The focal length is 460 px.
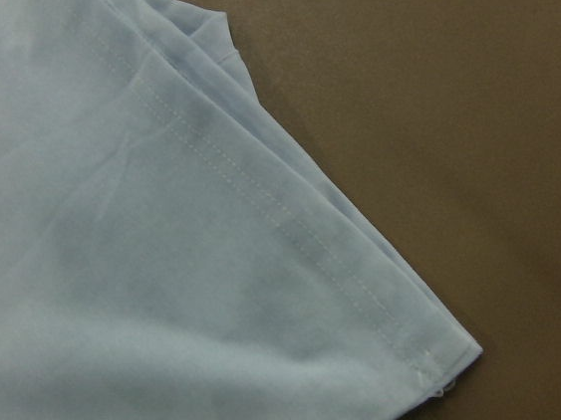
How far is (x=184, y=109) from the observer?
19.1 cm

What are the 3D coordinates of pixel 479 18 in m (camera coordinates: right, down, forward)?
(0.078, -0.076, 0.184)

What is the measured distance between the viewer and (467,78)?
0.180 meters

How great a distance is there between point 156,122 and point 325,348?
113mm

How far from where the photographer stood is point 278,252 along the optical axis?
0.177 meters

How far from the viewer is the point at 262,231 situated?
0.179 metres

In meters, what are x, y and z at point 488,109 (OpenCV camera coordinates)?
(0.079, -0.038, 0.177)

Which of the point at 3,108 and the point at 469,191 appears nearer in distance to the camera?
the point at 469,191

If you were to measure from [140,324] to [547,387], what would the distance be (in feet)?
0.484

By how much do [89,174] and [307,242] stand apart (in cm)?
9.6

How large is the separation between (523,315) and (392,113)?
0.087 metres

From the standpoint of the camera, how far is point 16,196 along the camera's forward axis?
195 millimetres

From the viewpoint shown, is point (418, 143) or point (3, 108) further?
point (3, 108)

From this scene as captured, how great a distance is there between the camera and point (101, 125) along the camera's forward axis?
19.5 cm

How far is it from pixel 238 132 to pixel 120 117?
2.08 inches

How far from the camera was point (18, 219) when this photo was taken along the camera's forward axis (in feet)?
0.633

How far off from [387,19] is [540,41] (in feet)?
0.192

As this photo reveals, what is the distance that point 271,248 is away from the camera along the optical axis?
17.7 centimetres

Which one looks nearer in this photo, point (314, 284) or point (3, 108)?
point (314, 284)

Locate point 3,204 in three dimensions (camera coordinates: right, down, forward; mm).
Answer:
(-119, -2, 195)

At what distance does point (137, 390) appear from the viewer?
0.572 feet
